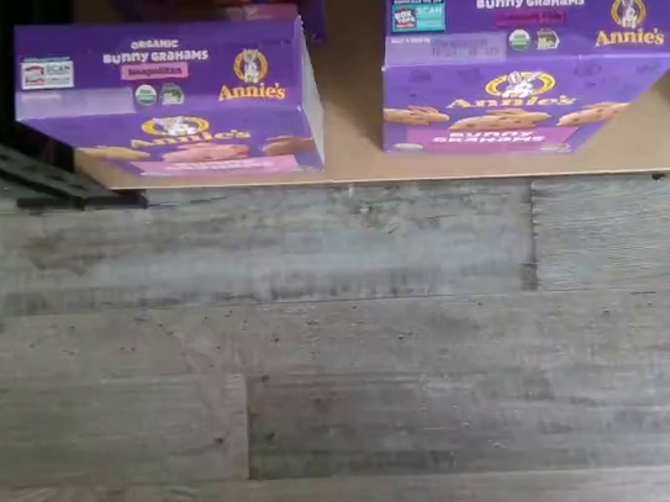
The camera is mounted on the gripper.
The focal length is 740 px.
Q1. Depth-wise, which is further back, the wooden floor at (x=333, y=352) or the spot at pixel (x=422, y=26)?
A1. the wooden floor at (x=333, y=352)

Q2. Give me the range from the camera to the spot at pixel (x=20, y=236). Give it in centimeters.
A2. Somewhere near 63.6 centimeters.

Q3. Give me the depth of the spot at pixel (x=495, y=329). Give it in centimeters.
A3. 60.2 centimeters.

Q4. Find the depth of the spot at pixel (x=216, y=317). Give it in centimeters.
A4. Maybe 61.9 centimeters.

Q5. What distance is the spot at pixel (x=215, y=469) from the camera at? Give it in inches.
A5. 23.9 inches.

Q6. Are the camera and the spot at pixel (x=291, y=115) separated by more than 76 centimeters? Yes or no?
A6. No

